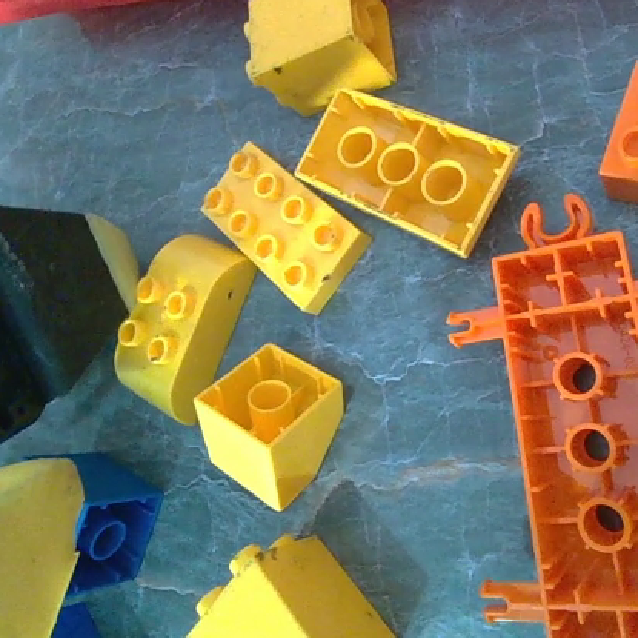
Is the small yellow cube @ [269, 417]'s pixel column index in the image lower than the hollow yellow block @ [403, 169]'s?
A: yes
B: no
A: yes
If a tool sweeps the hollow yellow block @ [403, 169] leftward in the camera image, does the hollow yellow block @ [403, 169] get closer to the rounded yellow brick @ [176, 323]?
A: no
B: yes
B: yes
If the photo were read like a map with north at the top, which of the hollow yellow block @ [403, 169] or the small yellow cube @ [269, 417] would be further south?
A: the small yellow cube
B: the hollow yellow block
A: the small yellow cube
